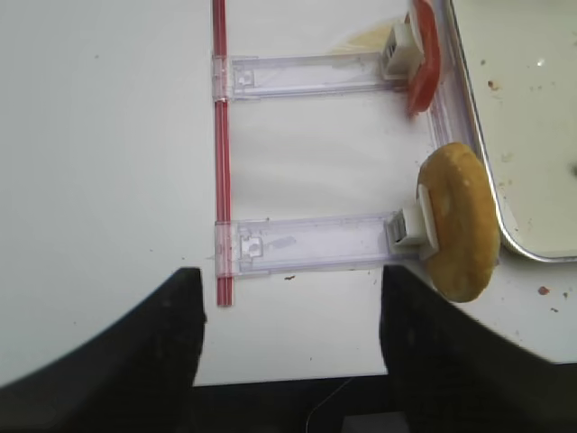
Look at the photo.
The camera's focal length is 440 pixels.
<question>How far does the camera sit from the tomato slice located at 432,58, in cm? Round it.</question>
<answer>I'd say 30 cm.</answer>
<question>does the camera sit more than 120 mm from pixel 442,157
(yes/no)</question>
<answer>yes</answer>
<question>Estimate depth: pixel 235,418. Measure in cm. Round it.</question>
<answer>Depth: 29 cm.</answer>
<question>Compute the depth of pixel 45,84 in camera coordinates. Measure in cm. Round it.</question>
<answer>About 35 cm.</answer>
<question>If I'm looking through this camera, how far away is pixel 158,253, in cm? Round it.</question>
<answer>Looks like 31 cm.</answer>
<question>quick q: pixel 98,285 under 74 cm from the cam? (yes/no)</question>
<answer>yes</answer>
